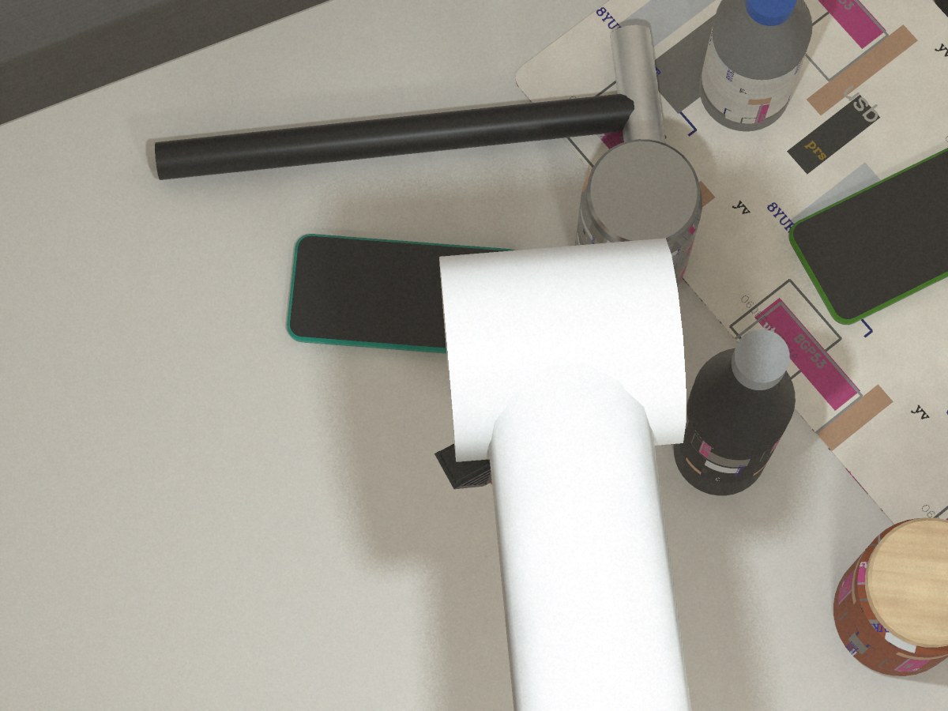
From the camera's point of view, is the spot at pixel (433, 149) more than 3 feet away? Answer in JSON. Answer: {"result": true}
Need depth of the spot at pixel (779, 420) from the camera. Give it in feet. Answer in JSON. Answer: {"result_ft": 4.4}
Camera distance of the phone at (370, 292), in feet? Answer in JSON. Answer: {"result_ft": 5.0}
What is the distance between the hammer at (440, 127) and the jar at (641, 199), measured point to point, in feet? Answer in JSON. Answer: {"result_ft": 0.6}
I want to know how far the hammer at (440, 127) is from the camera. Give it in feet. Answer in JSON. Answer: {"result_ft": 5.0}
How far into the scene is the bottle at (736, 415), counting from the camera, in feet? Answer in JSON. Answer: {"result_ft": 4.4}
